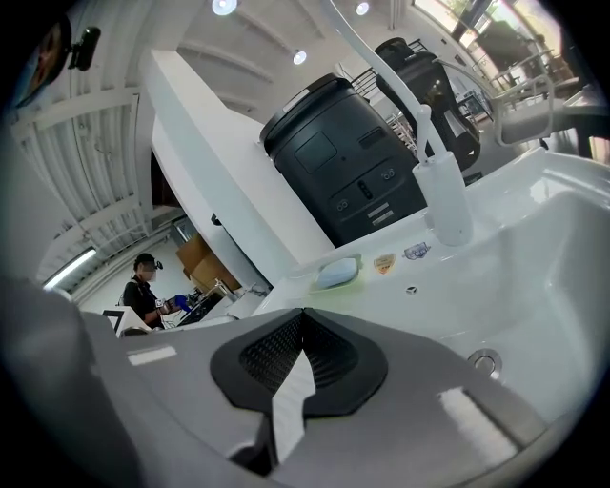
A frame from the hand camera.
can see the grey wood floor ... no
green soap dish in view ... yes
point x=405, y=175 camera distance ... 49.2 cm
